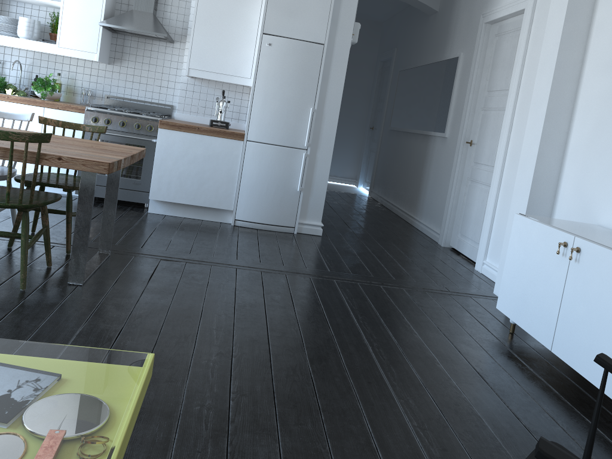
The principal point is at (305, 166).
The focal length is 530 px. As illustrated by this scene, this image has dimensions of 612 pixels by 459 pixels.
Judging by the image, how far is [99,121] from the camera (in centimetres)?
491

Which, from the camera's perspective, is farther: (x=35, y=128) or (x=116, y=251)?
(x=35, y=128)

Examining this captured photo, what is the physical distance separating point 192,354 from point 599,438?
1736 mm

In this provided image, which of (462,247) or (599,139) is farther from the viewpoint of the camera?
(462,247)

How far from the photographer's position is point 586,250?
2564mm

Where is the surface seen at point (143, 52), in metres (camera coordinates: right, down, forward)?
(-1.71, -1.19, 5.51)

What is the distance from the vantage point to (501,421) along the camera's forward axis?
85.6 inches

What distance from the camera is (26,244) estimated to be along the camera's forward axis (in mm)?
2725

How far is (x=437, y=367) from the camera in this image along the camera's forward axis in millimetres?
2580

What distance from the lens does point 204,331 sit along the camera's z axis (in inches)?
101

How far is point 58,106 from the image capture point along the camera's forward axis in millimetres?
4992

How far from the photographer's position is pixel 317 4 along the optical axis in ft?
15.9

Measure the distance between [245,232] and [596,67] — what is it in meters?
3.06

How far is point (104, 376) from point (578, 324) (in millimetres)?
7086

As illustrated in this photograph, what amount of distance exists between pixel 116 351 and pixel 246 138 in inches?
150

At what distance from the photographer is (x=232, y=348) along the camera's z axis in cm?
248

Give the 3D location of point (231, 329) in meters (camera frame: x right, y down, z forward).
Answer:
(-0.37, 0.82, 2.65)

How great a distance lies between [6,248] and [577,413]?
3283 mm

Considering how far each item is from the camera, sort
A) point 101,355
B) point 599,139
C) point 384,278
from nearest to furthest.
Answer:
point 599,139
point 384,278
point 101,355

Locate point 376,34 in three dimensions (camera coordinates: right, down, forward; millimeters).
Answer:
(1311, -2460, 9823)

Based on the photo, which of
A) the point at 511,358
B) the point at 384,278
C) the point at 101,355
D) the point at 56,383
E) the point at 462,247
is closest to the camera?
the point at 511,358

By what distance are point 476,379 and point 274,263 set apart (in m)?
1.77

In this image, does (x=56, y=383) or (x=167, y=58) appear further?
(x=56, y=383)
